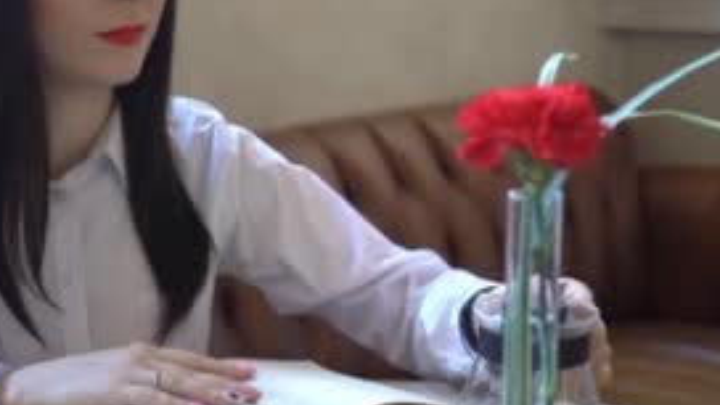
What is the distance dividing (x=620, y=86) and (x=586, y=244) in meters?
0.62

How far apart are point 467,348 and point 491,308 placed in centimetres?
30

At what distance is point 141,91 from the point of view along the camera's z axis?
4.95 feet

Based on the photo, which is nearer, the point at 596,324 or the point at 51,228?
the point at 596,324

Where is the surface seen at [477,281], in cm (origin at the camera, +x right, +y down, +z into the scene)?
(12, 8, 146)

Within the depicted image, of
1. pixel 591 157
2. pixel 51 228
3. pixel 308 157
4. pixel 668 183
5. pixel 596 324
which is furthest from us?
pixel 668 183

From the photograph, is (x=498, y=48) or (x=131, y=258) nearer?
(x=131, y=258)

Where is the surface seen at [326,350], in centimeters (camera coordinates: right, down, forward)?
(-5, 22, 222)

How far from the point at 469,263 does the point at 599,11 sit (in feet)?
3.31

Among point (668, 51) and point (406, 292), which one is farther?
point (668, 51)

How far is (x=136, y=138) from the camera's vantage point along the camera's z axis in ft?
4.93

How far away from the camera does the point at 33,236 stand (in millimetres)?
1418

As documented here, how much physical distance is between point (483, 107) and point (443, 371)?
673mm

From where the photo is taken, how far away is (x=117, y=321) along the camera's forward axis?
4.91 ft

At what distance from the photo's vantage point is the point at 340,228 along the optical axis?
5.34 feet

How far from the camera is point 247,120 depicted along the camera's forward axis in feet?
8.34

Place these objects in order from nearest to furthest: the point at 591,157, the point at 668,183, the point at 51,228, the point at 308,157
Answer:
the point at 591,157
the point at 51,228
the point at 308,157
the point at 668,183

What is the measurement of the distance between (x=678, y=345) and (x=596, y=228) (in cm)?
30

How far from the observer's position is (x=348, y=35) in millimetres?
2715

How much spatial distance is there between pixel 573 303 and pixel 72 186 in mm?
540

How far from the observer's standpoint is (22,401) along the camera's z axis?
48.2 inches

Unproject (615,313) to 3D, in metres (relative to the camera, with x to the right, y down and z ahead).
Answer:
(0.50, 0.22, 2.93)

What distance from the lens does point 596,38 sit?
131 inches
